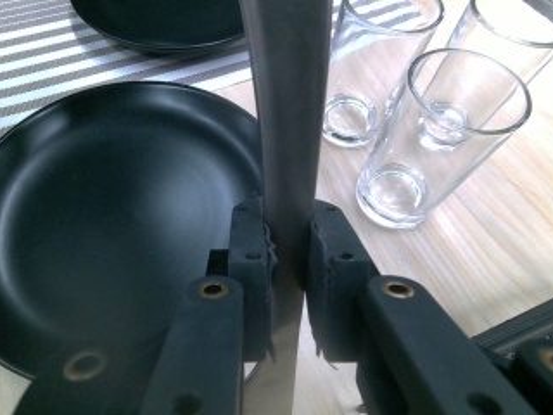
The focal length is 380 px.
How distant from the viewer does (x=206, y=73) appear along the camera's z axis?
13.46 inches

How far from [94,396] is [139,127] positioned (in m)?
0.259

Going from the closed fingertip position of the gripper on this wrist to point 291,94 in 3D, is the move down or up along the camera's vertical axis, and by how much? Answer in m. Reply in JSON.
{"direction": "up", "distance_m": 0.026}

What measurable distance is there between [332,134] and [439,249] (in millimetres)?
119

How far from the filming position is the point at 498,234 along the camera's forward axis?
0.287 meters

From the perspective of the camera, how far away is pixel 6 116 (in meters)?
0.295

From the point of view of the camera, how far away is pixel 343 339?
79mm

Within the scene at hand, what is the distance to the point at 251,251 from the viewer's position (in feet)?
0.252

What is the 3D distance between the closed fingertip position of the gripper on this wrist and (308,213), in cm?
2.9

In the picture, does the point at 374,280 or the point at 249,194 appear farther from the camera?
the point at 249,194

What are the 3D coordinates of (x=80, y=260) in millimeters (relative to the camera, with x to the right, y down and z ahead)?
(-123, 33, 227)

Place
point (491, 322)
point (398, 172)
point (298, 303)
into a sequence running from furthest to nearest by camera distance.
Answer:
point (491, 322) > point (398, 172) > point (298, 303)

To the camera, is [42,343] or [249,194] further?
[249,194]

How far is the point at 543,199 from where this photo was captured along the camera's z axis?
0.307 m

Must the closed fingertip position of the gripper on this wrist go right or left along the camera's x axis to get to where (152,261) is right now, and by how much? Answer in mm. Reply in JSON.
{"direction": "left", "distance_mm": 79}

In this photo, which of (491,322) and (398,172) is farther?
(491,322)

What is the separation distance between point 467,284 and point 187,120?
231 mm

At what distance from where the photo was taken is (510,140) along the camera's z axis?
0.336 metres

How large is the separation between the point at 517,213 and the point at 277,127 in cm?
29.3

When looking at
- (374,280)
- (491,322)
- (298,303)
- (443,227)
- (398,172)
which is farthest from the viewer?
(443,227)

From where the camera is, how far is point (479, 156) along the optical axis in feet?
0.667

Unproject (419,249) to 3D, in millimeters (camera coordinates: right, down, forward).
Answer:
(100, 30, 273)

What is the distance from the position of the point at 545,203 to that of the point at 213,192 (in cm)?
25.7

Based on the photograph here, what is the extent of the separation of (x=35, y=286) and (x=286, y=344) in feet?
0.594

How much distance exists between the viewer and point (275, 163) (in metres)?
0.075

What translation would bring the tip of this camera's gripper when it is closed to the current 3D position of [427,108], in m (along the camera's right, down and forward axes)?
(0.073, -0.055, 0.076)

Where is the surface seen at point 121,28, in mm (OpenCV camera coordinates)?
(-147, -170, 345)
